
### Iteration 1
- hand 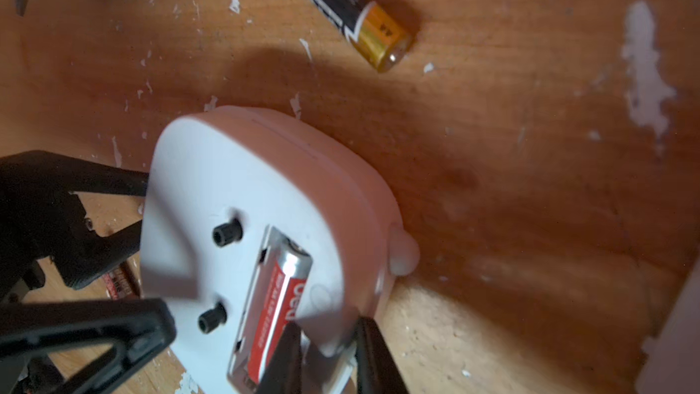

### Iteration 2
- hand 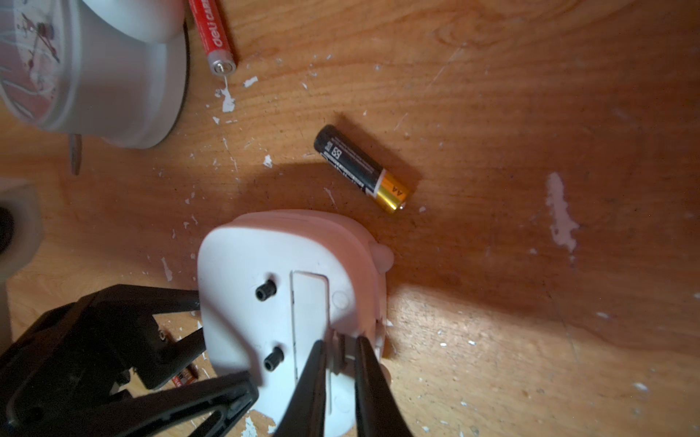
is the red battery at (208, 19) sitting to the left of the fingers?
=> yep
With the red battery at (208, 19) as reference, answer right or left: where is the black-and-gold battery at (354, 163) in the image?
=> right
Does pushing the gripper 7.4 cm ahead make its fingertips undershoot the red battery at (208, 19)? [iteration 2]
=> yep
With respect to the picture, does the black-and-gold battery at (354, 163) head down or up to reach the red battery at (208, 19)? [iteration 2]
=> up
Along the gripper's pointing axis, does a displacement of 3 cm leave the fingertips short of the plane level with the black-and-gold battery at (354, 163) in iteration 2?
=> yep
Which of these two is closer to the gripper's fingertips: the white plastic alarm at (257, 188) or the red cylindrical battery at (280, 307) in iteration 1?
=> red cylindrical battery
